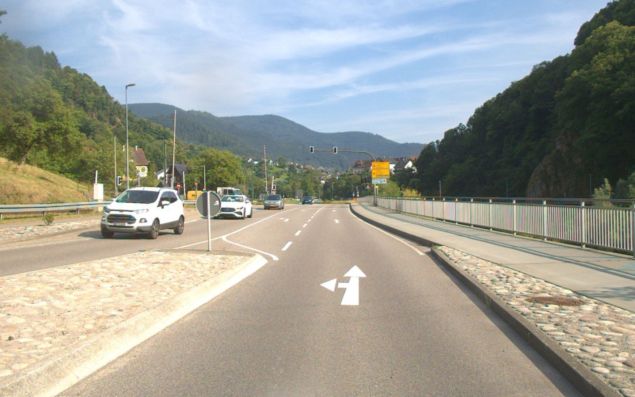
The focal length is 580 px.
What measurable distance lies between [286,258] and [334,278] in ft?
11.6

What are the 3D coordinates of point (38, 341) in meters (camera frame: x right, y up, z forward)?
(-2.46, -1.20, 5.14)

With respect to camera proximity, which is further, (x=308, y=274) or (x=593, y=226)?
(x=593, y=226)

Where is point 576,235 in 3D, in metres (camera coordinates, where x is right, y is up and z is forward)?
(6.76, -0.91, 15.25)

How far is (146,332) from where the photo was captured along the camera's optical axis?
20.0 feet

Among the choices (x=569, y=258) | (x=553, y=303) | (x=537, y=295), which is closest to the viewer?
(x=553, y=303)

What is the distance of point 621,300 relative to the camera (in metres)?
7.91

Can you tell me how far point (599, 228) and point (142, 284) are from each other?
10.9m

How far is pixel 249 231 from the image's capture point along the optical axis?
23.5m

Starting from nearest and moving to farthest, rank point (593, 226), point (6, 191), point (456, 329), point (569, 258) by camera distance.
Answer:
point (456, 329) → point (569, 258) → point (593, 226) → point (6, 191)

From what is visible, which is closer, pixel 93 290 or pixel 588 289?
pixel 93 290

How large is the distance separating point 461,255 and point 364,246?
4.51 m

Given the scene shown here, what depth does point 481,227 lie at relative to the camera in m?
23.4

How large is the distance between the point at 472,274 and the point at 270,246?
7.68 m

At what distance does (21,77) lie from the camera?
5354 cm

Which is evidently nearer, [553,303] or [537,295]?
[553,303]

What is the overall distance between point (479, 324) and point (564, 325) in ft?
3.36

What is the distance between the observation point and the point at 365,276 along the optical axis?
11.1 meters

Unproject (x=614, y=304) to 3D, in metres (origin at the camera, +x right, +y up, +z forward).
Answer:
(3.88, -1.32, 7.66)

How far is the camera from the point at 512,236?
18.4 metres

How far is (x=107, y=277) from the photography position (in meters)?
8.87

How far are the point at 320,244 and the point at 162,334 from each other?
1198 centimetres

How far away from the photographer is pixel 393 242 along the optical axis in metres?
19.2
